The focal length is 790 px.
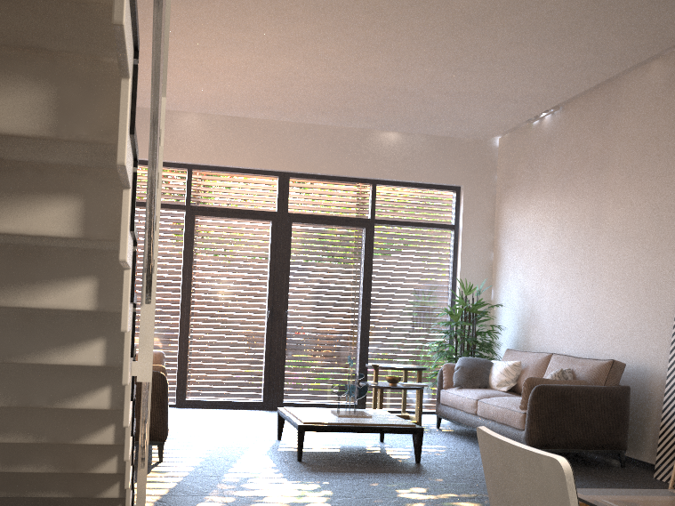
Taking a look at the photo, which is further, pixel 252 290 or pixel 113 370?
pixel 252 290

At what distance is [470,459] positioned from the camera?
22.0 ft

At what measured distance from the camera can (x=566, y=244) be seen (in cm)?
837

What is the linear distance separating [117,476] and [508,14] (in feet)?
14.1

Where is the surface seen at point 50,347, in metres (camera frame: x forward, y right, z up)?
(2.35, -0.87, -0.29)

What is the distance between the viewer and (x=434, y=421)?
9.24m

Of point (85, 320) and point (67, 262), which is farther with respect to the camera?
point (85, 320)

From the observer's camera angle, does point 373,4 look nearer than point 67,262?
No

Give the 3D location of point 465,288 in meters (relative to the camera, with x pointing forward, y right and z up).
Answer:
(10.01, 1.61, -0.45)

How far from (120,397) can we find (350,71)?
17.2ft

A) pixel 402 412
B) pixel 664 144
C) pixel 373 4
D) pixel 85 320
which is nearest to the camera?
pixel 85 320

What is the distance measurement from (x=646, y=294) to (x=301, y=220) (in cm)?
423

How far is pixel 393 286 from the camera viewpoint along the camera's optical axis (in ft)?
32.7

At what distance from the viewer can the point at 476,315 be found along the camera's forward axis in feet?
30.5

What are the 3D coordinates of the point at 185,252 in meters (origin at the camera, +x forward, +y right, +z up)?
(9.35, -1.81, 0.01)

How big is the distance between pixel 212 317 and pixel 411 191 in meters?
2.97

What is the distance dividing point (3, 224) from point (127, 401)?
101 centimetres

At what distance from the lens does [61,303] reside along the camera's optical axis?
2087 mm

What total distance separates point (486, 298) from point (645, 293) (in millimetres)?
3205

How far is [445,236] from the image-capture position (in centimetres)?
1018

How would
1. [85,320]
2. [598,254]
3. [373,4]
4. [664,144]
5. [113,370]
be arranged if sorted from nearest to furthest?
[85,320] < [113,370] < [373,4] < [664,144] < [598,254]

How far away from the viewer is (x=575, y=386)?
661cm

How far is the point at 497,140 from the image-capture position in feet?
33.6
